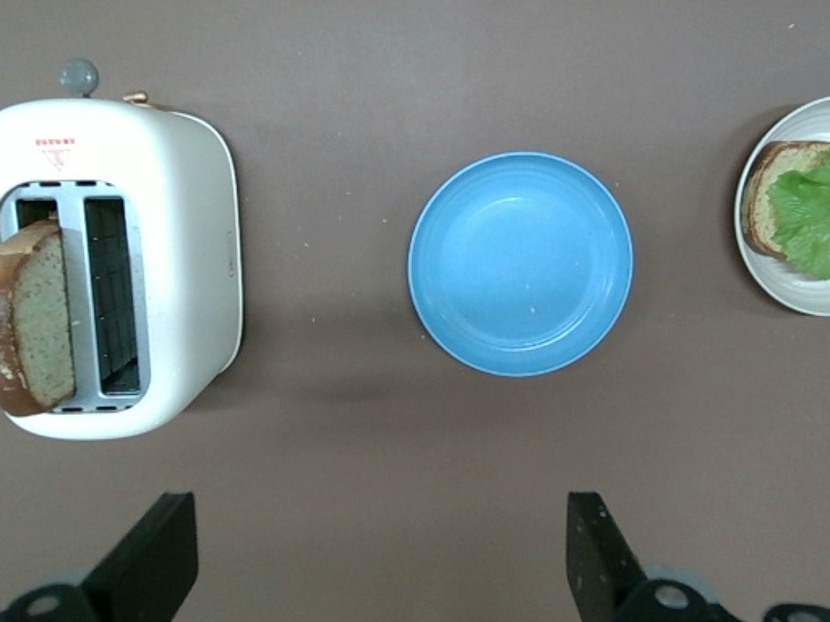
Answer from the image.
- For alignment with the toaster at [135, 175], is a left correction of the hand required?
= Yes
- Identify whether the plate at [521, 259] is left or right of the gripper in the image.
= right
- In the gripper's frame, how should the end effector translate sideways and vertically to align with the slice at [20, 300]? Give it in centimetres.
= left 21.3, then up 2.8
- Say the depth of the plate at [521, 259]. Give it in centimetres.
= 56.7
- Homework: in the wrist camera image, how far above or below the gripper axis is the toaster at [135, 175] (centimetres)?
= up 9.9
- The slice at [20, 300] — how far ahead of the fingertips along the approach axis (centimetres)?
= 18.3
